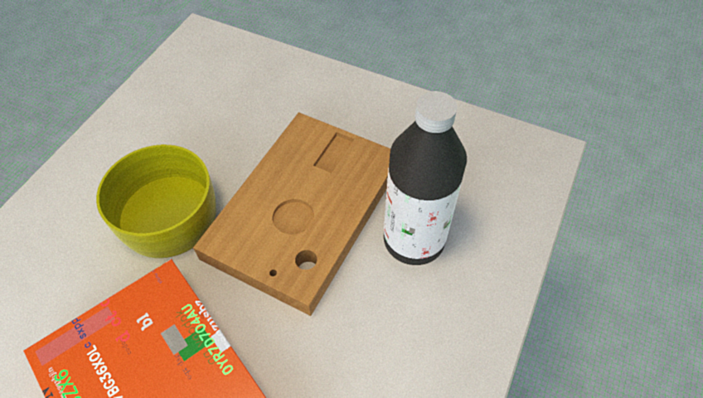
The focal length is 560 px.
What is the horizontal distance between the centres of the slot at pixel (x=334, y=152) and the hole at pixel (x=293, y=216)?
3.6 inches
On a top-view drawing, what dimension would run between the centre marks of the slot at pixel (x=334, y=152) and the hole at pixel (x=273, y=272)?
6.1 inches
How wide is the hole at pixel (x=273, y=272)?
0.3 inches
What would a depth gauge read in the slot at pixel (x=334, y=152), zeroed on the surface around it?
0.3 inches
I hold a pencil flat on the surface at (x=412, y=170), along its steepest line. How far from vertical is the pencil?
26°
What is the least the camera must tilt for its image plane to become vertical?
56°
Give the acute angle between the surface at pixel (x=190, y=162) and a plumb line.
2°
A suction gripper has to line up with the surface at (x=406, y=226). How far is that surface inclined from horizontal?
90°
